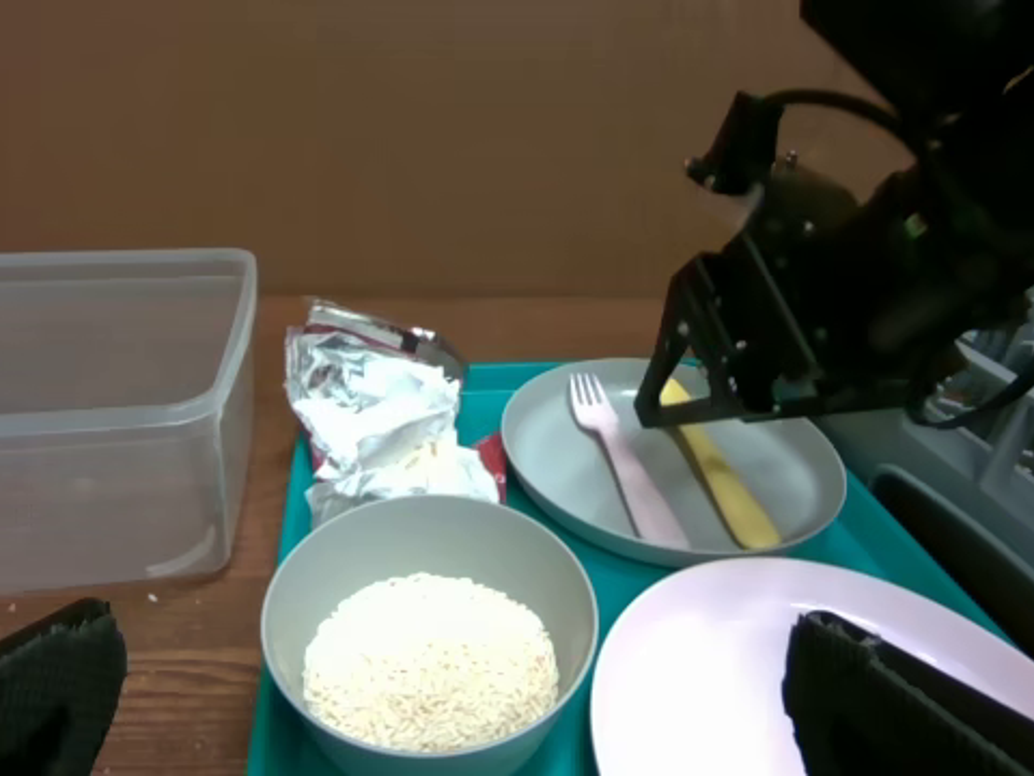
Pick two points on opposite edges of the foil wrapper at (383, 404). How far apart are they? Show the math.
Real span ≈ 8.6 cm
Edges: (303, 420), (460, 390)
Span in the image = sqrt((460 - 303)^2 + (420 - 390)^2) = 160 px
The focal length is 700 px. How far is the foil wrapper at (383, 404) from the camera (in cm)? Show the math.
Distance from the camera = focal length * real span / span in the image = 700 * 8.6 / 160 = 37.6 cm
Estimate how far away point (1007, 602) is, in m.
0.307
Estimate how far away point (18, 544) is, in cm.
29.0
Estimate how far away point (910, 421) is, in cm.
35.7
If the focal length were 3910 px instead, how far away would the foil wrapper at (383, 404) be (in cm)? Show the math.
Distance from the camera = focal length * real span / span in the image = 3910 * 8.6 / 160 = 210.2 cm
